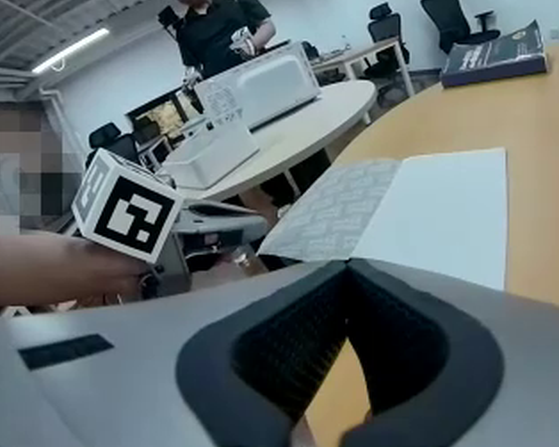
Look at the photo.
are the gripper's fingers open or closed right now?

the gripper looks closed, with its fingertips touching.

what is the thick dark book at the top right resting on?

the light wooden table

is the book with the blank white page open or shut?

it's lying open.

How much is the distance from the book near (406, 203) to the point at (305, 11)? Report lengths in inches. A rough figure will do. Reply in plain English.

In the real scene, the book near (406, 203) and the point at (305, 11) are separated by 202 inches, point to point.

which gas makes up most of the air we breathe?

nitrogen

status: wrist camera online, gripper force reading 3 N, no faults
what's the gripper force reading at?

3 N

